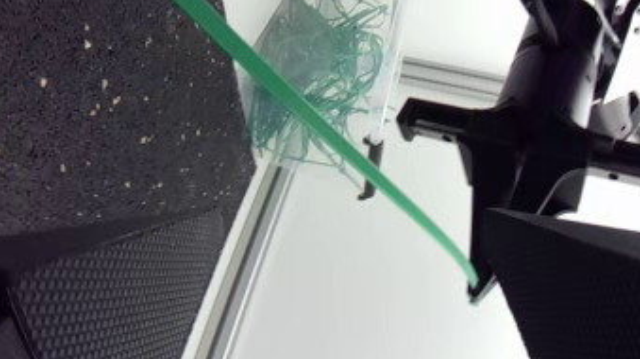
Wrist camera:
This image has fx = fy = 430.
**Question:** Can you tell me which is farther away, the point at column 51, row 138 or the point at column 525, row 291?
**Answer:** point at column 51, row 138

**Question:** How far is the point at column 450, row 193 from me, looking through this camera, in centimetres? No need to be exact.
**Answer:** 72

**Question:** The point at column 191, row 68 closer than the point at column 250, row 201?
**Answer:** Yes.

**Question:** Need depth of the point at column 297, row 346 from the camera. Report lengths in centimetres. No need to be exact.
**Answer:** 59

**Question:** The point at column 36, row 227 is how far from the camera, in centimetres? No need to be exact.
**Answer:** 21

**Question:** Taking depth into account, what's the distance between the point at column 450, row 193 and the point at column 525, row 291, in centimetres? No need to be exact.
**Answer:** 65

